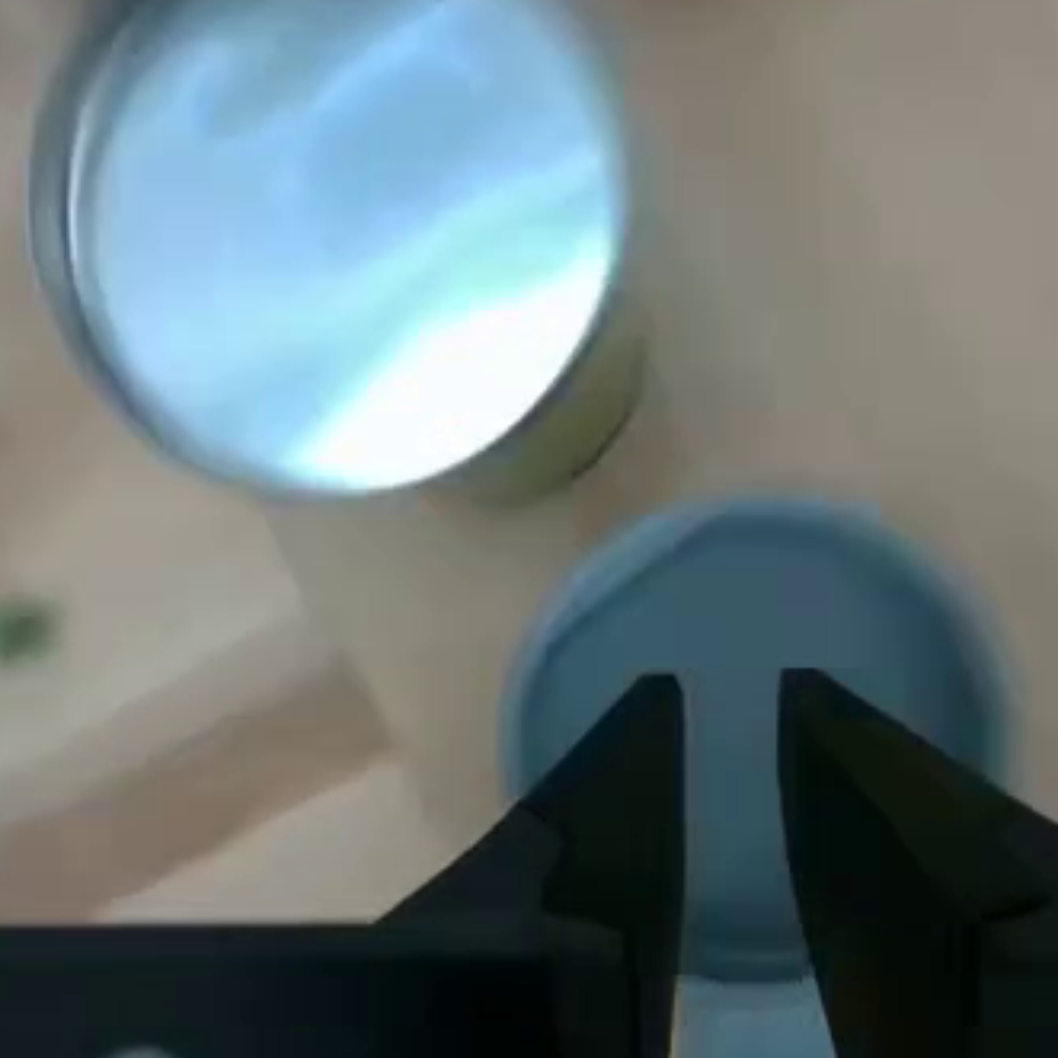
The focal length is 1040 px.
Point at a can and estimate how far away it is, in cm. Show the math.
Position in the image: (327, 196)
Endpoints: (30, 225), (624, 225)
Apparent span = 624 - 30 = 594 px
Real span: about 6.8 cm
Distance from the camera = focal length * real span / apparent span = 1040 * 6.8 / 594 = 11.9 cm
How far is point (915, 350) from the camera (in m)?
0.210
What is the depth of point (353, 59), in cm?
11.4
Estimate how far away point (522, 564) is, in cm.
21.2
